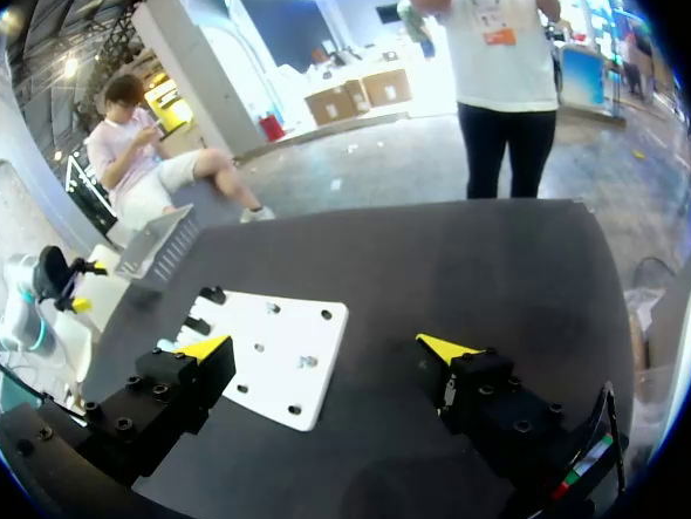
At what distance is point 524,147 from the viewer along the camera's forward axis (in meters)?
0.554

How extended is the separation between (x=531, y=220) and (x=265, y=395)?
41.3 centimetres

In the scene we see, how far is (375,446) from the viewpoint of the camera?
0.611 ft

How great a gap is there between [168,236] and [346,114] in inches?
113.51

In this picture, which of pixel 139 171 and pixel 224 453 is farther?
pixel 139 171

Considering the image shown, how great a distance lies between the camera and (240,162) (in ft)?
10.664

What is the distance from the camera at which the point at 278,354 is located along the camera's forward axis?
0.283m

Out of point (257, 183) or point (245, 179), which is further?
point (245, 179)

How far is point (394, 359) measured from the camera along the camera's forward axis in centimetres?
24.2

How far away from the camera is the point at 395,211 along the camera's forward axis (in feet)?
1.264

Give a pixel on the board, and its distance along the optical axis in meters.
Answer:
(273, 355), 0.283 meters

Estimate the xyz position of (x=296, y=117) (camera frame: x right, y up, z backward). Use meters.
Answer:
(-0.708, 2.118, -3.225)

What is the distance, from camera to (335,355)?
26.4 centimetres

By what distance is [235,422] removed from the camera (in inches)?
9.42

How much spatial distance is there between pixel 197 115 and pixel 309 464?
3587 mm

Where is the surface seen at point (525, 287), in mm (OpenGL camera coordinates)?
(206, -33, -228)

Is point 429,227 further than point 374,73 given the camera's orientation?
No

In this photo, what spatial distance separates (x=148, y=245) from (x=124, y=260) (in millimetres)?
110
